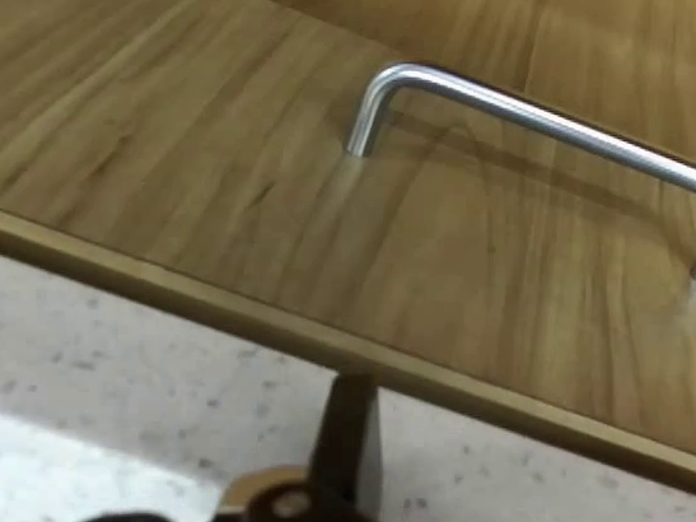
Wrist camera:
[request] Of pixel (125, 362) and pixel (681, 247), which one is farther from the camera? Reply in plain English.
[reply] My answer is pixel (681, 247).
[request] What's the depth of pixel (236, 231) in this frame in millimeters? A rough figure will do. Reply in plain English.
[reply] Pixel (236, 231) sits about 210 mm away.
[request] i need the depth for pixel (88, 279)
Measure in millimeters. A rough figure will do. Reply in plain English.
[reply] Estimated at 192 mm.
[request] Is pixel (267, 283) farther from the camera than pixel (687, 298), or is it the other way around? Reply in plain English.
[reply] Pixel (687, 298), I'd say.
